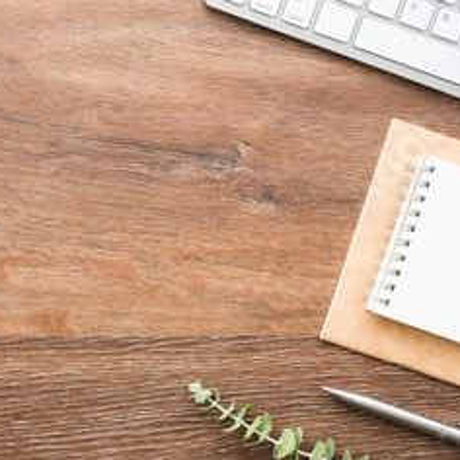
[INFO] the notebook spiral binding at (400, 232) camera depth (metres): 0.71
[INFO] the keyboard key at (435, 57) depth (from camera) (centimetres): 71
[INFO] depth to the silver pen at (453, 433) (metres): 0.70
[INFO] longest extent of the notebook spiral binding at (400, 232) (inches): 3
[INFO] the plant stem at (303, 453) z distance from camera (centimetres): 70
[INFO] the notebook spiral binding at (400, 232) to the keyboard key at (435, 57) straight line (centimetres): 10
